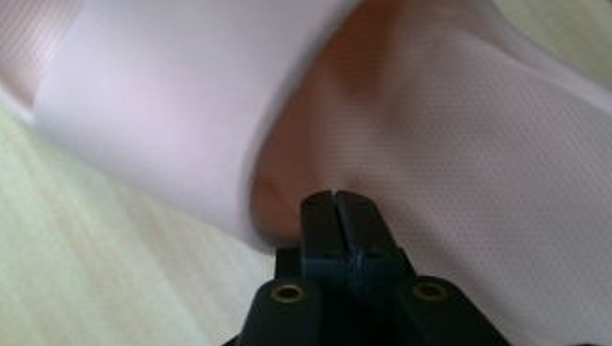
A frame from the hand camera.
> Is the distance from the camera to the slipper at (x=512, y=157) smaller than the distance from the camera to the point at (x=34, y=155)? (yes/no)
yes
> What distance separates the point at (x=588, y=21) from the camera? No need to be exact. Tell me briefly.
That's 6 inches.
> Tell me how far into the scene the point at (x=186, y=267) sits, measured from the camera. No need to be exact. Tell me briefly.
Estimated at 6 inches.
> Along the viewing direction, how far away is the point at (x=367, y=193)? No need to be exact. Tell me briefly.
Looks like 6 inches.
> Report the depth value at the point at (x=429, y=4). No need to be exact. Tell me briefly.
The camera is 6 inches from the point at (x=429, y=4).
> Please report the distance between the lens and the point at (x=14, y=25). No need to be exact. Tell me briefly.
6 inches.
